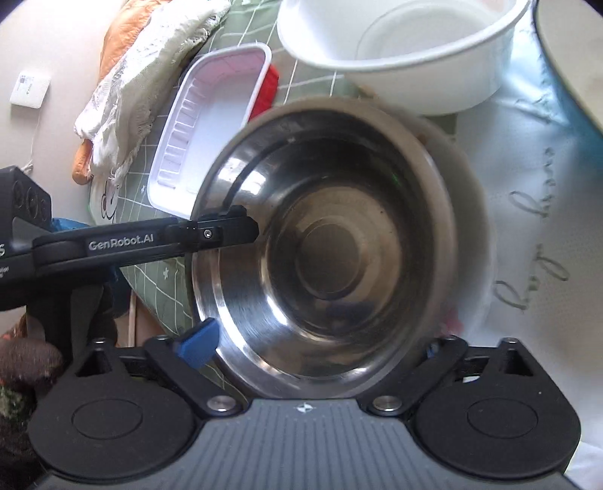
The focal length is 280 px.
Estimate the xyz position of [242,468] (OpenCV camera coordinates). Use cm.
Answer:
(-1.1, 3.8, 3.8)

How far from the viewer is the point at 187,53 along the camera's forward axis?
1.101 ft

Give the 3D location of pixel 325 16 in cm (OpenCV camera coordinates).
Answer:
(1.5, -17.9, 15.4)

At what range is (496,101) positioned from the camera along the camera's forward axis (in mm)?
124

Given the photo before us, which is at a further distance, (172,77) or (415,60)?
(172,77)

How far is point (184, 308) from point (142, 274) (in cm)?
14.0

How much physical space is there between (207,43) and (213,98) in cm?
15.5

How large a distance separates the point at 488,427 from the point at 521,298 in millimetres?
109

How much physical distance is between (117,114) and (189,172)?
0.703 ft

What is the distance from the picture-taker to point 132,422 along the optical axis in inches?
1.74

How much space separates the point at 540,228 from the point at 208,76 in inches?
13.77

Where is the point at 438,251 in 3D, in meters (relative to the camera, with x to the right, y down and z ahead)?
(0.049, -0.001, 0.095)

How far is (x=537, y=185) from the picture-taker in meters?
0.113

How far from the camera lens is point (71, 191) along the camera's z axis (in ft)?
2.737

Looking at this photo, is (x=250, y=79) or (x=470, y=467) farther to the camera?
(x=250, y=79)

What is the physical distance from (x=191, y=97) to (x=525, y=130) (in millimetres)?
326

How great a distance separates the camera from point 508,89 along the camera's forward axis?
0.387 feet

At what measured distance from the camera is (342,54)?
17.3cm

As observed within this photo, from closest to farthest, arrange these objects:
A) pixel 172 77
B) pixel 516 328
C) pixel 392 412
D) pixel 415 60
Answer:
pixel 392 412 < pixel 415 60 < pixel 516 328 < pixel 172 77

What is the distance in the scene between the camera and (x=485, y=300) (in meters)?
0.130

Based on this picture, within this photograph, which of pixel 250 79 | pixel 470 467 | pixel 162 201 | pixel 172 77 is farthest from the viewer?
pixel 172 77

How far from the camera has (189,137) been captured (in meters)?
0.295

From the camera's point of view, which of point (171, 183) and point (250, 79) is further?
point (171, 183)
